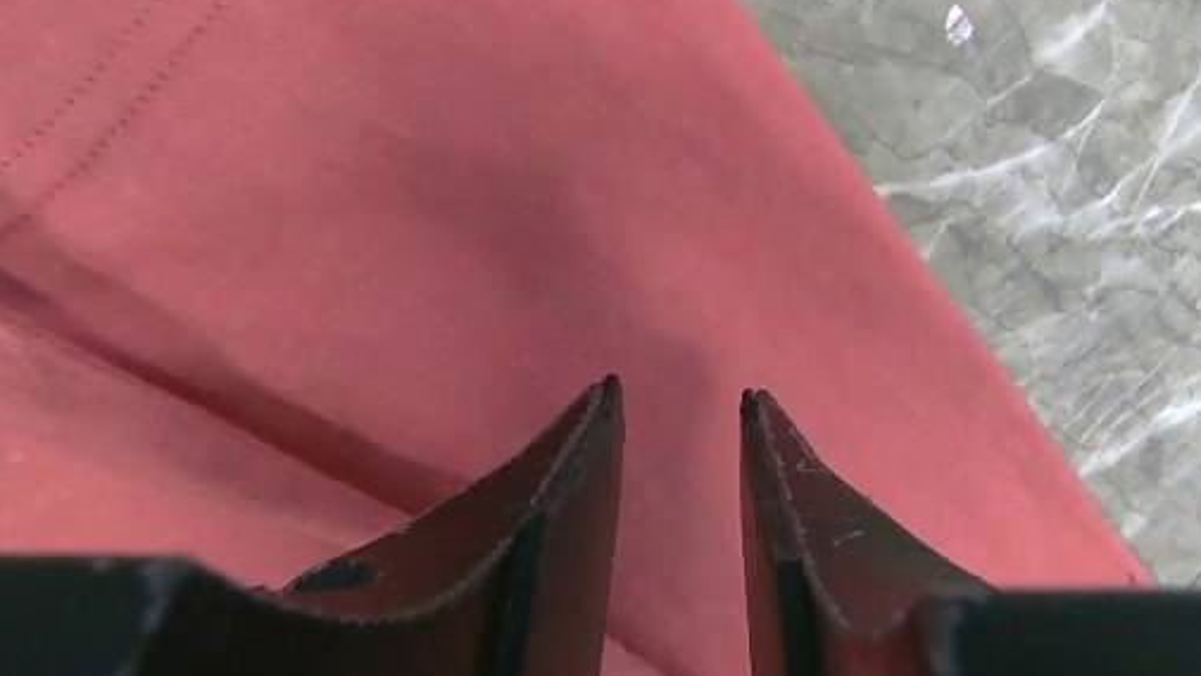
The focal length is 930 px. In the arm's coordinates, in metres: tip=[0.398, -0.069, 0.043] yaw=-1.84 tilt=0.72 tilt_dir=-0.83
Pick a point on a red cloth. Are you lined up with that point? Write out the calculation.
Red cloth: at (379, 129)
Spot straight below the gripper: (619, 348)
Gap right in the image: about -0.040 m
Gap up in the image: about 0.042 m
Image right, in the arm's axes = (cos(yaw), sin(yaw)) = (cos(-1.84), sin(-1.84)) = (-0.266, -0.964)
Image up, in the arm's axes = (-sin(yaw), cos(yaw)) = (0.964, -0.266)
Move = gap right * image right + gap up * image up = -0.040 * (-0.266, -0.964) + 0.042 * (0.964, -0.266) = (0.051, 0.027) m
Goal = tip + move = (0.398, -0.069) + (0.051, 0.027) = (0.449, -0.042) m
Distance to move = sqrt(0.051^2 + 0.027^2) = 0.058 m
Lined up (within 0.02 m)? 0.058 >= 0.02, so no
